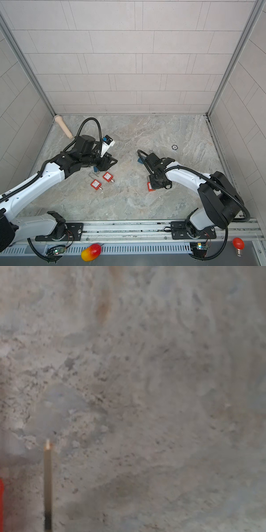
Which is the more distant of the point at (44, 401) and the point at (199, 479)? point at (199, 479)
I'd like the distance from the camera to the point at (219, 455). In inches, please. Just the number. 4.5
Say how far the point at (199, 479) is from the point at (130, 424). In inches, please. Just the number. 1.4
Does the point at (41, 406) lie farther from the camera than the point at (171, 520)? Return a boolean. false
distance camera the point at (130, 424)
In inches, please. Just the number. 3.9
